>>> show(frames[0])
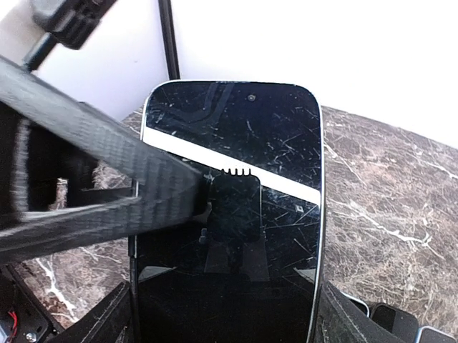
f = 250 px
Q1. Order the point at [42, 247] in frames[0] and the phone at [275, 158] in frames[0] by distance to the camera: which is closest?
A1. Going with the point at [42, 247] in frames[0].

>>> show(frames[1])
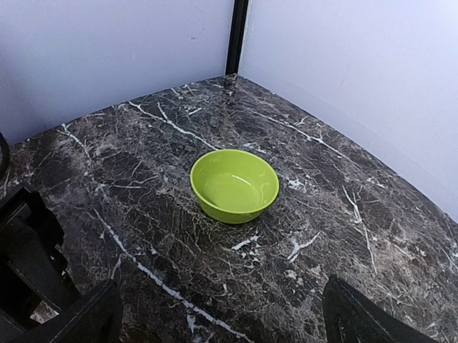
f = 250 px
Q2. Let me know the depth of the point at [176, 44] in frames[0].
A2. It's 73.2 cm away.

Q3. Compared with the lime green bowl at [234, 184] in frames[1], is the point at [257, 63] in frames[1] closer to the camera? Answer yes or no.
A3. no

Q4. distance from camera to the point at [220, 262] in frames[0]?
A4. Somewhere near 8.3 cm.

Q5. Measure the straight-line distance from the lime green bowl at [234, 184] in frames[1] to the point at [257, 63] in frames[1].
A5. Around 48.1 cm, point to point.

